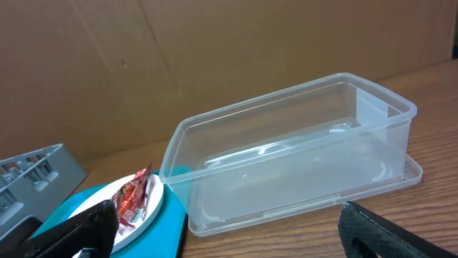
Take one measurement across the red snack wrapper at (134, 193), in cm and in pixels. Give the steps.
True size ≈ 4.8 cm
Endpoints: (122, 186), (146, 201)
Size in the image = √((146 − 122)² + (201 − 186)²) = 28 px
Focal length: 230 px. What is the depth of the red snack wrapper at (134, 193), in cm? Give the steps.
Depth = focal length × true size ÷ size in the image = 230 × 4.8 ÷ 28 = 39.4 cm
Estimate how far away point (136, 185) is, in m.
0.401
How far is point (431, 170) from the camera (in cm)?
29.7
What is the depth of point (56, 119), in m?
0.646
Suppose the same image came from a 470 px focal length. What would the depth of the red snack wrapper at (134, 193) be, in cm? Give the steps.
Depth = focal length × true size ÷ size in the image = 470 × 4.8 ÷ 28 = 80.6 cm
